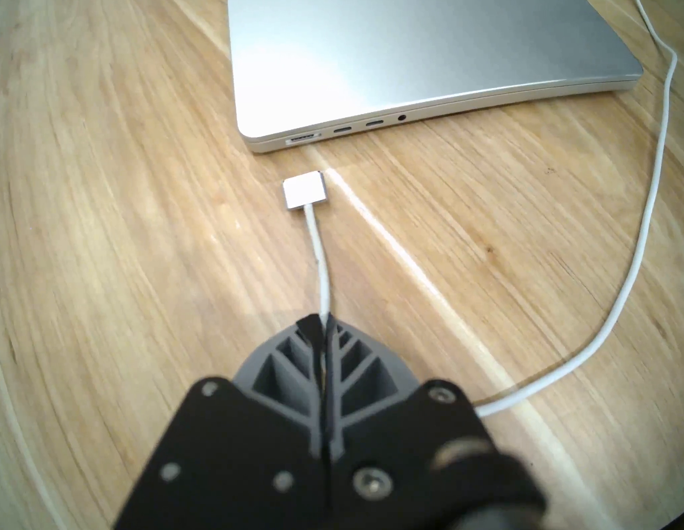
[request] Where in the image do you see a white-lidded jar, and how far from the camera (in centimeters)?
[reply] not found
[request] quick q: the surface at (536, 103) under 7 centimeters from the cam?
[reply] no
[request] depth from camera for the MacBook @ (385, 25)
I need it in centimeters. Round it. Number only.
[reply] 15
